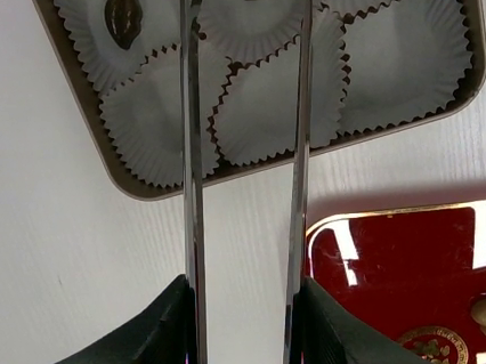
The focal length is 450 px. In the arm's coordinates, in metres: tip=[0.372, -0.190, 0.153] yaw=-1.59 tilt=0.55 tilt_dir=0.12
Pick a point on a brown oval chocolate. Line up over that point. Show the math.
Brown oval chocolate: at (122, 11)
Spot straight below the gripper: (264, 191)
Gap right in the picture ~ -0.073 m
Gap up in the picture ~ 0.099 m
Picture right, in the arm's axes = (cos(yaw), sin(yaw)) = (cos(-1.59), sin(-1.59)) = (-0.019, -1.000)
Picture up, in the arm's axes = (-sin(yaw), cos(yaw)) = (1.000, -0.019)
Move = gap right * picture right + gap up * picture up = -0.073 * (-0.019, -1.000) + 0.099 * (1.000, -0.019) = (0.100, 0.071) m
New position = tip + move = (0.372, -0.190) + (0.100, 0.071) = (0.472, -0.119) m
Length of the move = sqrt(0.100**2 + 0.071**2) = 0.123 m
Lined up before moving (within 0.02 m)? 0.123 >= 0.02, so no
